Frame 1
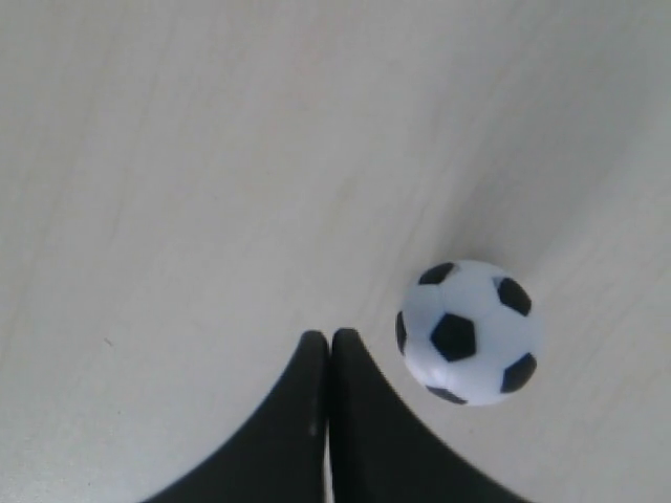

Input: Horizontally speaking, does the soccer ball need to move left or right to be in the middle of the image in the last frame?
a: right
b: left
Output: b
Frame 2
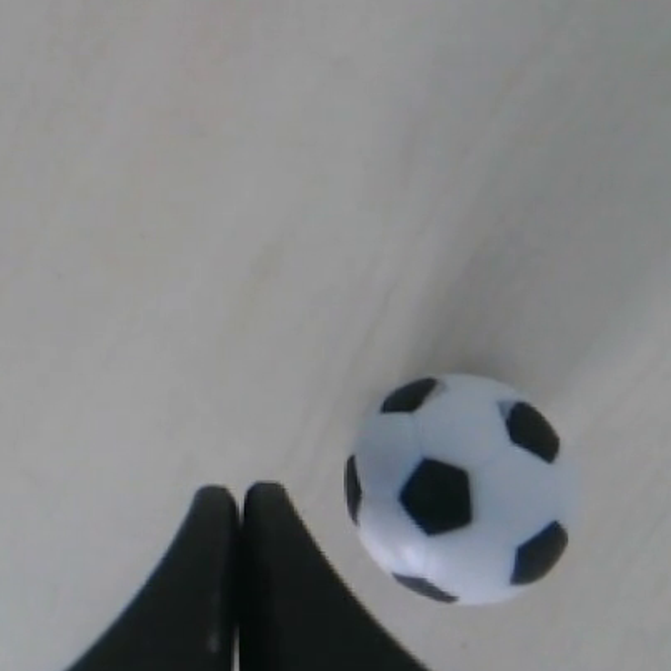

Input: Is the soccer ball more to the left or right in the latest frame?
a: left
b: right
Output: b
